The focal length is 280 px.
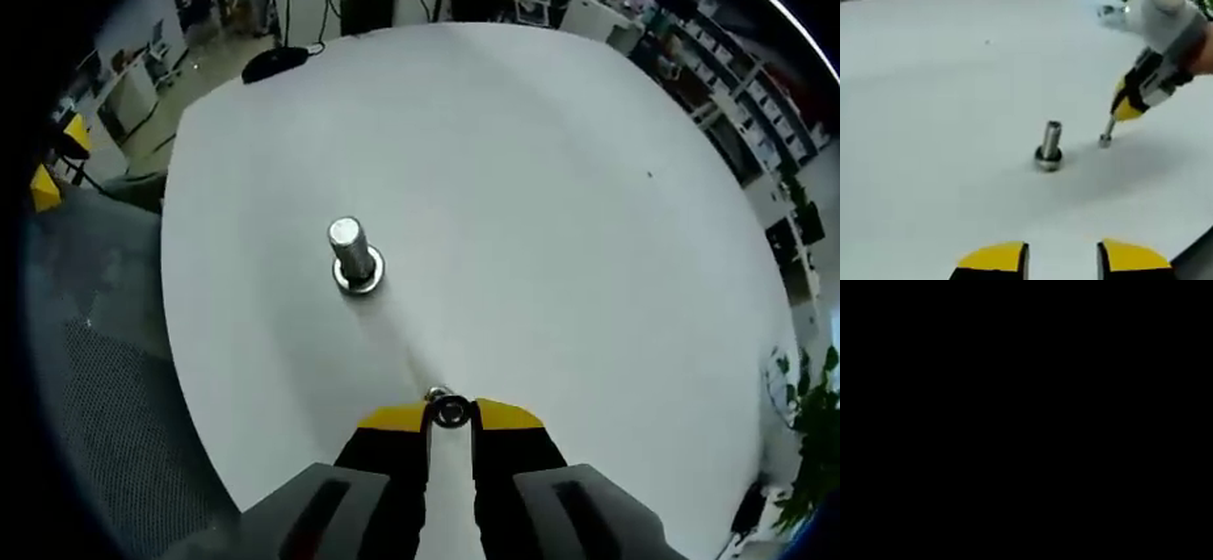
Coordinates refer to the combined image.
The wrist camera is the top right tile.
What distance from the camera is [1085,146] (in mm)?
405

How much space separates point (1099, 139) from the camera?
0.41 meters

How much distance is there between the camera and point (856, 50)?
21.90 inches

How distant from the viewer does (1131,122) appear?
462 mm

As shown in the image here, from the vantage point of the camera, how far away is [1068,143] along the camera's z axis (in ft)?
1.33

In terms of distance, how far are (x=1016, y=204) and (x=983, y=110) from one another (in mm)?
181

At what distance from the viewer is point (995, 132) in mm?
406

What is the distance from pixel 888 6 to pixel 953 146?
754 millimetres

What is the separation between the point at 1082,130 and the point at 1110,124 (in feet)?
0.16

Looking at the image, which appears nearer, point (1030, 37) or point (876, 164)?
point (876, 164)

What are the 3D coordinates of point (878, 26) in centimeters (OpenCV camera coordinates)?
(-43.7, -31.2, 66.9)

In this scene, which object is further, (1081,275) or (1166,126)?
(1166,126)

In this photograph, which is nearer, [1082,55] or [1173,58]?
[1173,58]

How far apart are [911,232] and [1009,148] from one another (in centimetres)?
17.6

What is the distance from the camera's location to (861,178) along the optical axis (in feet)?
1.03

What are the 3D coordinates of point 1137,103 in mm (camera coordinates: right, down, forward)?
(133, -42, 312)

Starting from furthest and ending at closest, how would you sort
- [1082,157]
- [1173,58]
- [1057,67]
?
[1057,67], [1082,157], [1173,58]

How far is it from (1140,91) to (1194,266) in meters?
0.23

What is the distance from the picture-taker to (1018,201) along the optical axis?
323 millimetres

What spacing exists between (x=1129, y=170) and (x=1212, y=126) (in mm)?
272

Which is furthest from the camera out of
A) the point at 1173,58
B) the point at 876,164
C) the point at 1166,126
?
the point at 1166,126

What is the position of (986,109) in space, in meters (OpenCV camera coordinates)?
(-0.066, -0.049, 0.443)

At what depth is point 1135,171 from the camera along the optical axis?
37.3cm
